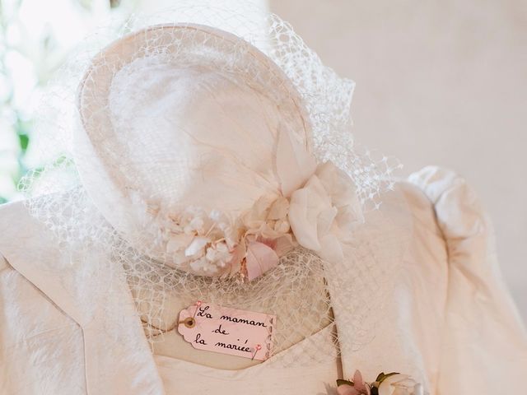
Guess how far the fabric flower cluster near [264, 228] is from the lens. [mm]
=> Roughly 928 millimeters from the viewpoint.
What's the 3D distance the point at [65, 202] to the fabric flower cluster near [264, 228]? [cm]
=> It's about 20 centimeters.
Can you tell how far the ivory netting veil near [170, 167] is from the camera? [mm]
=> The ivory netting veil near [170, 167] sits about 924 millimeters away.
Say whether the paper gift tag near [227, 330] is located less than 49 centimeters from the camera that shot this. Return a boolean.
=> False
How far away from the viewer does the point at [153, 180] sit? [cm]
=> It's 93 centimeters away.
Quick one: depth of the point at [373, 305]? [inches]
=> The camera is 41 inches from the point at [373, 305].
